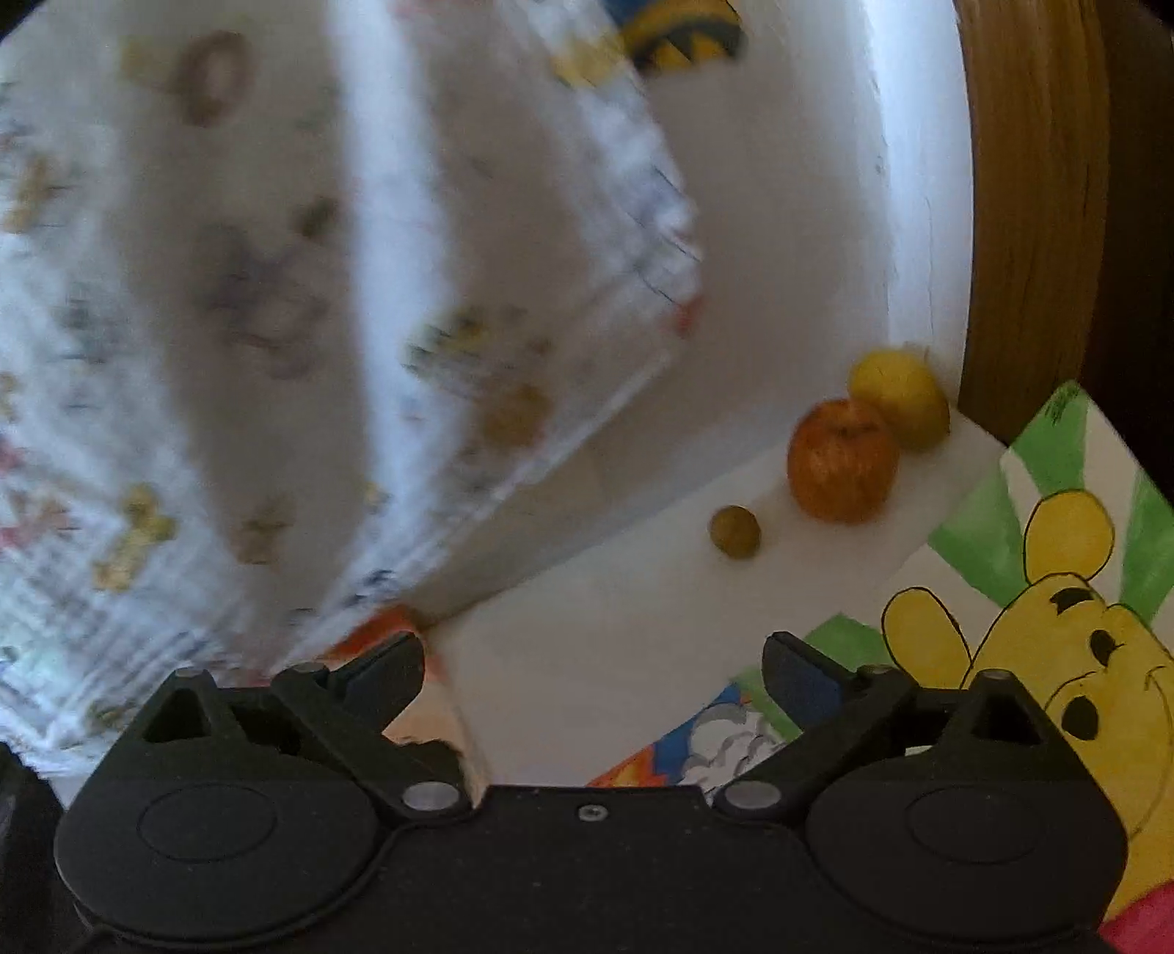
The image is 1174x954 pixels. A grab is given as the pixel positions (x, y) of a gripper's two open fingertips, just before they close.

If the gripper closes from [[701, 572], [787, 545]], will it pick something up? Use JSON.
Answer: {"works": false, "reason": "slips"}

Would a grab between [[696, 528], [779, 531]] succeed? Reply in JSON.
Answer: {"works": false, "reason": "blocked"}

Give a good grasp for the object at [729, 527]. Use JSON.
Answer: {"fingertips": [[693, 547], [776, 521]]}

